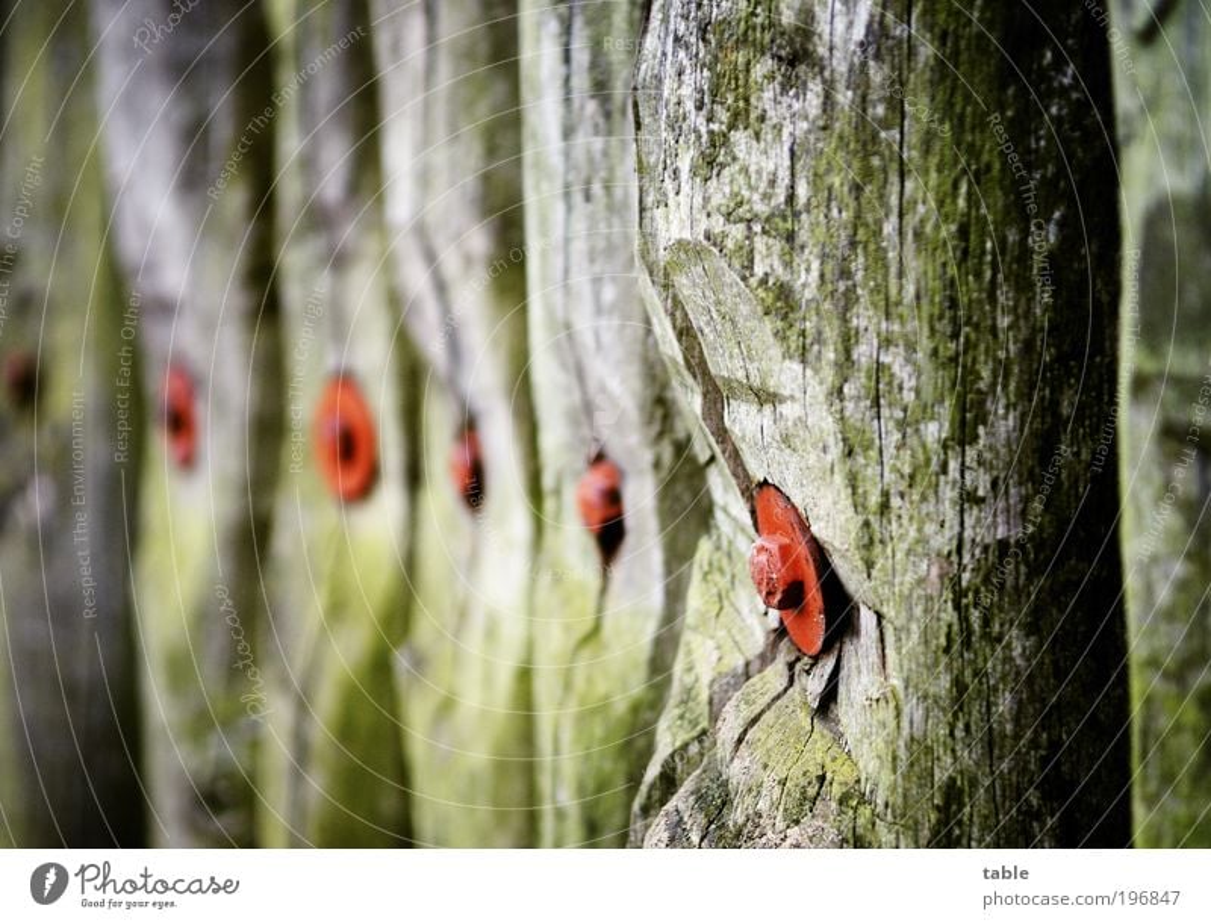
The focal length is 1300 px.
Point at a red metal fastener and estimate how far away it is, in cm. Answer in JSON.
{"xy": [787, 566], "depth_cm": 42.9}
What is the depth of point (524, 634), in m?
0.520
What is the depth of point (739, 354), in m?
0.426
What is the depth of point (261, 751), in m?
0.524
